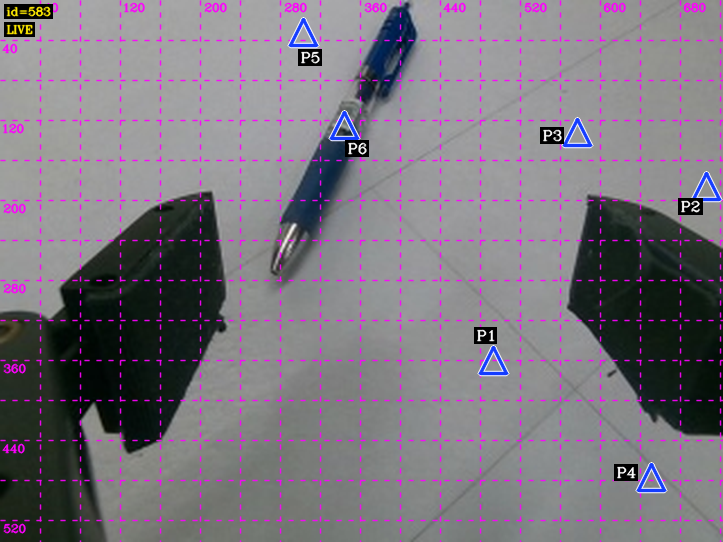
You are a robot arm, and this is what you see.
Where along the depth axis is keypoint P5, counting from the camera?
The estimated depth of keypoint P5 from the camera is 8.8 in.
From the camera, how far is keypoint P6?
The estimated depth of keypoint P6 from the camera is 6.9 in.
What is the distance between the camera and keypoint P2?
Keypoint P2 has a depth from the camera of 6.8 in.
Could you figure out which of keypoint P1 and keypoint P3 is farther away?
Of keypoint P1 and keypoint P3, the camera is farther from keypoint P3.
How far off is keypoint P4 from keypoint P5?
As the crow flies, keypoint P5 to keypoint P4 is 8.4 in.
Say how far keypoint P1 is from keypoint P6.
The real-world distance between keypoint P1 and keypoint P6 is approximately 3.8 in.
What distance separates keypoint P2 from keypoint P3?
In the real scene, keypoint P2 and keypoint P3 are separated by 1.9 in, point to point.
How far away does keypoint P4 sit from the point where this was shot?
The depth of keypoint P4 is 4.9 in.
